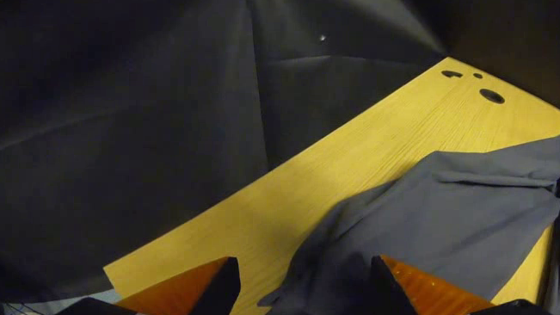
The table seen at (360, 143) is at a depth of 30.4 centimetres.
From the camera's viewpoint, the closer of the spot at pixel (272, 162) and the shirt seen at (489, 229) is the shirt seen at (489, 229).
The spot at pixel (462, 101) has a depth from the camera of 37.9 centimetres.
Comparing how far the spot at pixel (117, 205) and the spot at pixel (383, 189) are from the camera, the farther is the spot at pixel (117, 205).
The z-distance from the camera to the spot at pixel (127, 203) is 59.6 centimetres.
Measured point to point, the spot at pixel (249, 21) and the spot at pixel (127, 203) are 55.7 centimetres apart.
